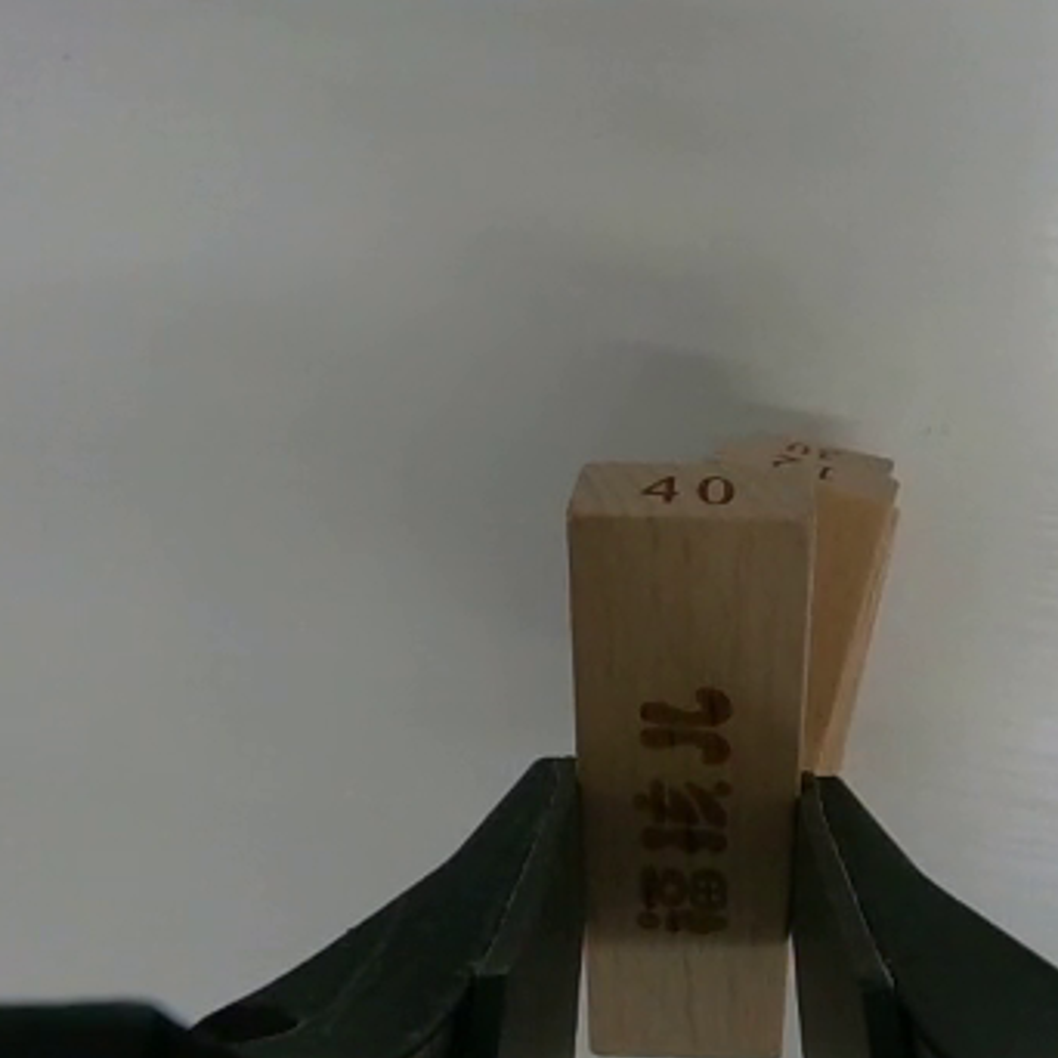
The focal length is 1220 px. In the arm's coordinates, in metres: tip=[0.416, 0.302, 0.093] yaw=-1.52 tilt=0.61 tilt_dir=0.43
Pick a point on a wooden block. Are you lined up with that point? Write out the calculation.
Wooden block: pixel (688, 555)
Spot straight below the gripper: (682, 795)
Error right in the picture ≈ 0.006 m
Error up in the picture ≈ 0.035 m
Picture right, in the arm's axes = (cos(yaw), sin(yaw)) = (cos(-1.52), sin(-1.52)) = (0.051, -0.999)
Picture up, in the arm's axes = (-sin(yaw), cos(yaw)) = (0.999, 0.051)
Move = error right · picture right + error up · picture up = 0.006 · (0.051, -0.999) + 0.035 · (0.999, 0.051) = (0.035, -0.004) m
Target = tip + move = (0.416, 0.302) + (0.035, -0.004) = (0.451, 0.298) m
Distance to move = √(0.035² + (-0.004)²) = 0.035 m
Lined up (within 0.02 m)? 0.035 ≥ 0.02, so no
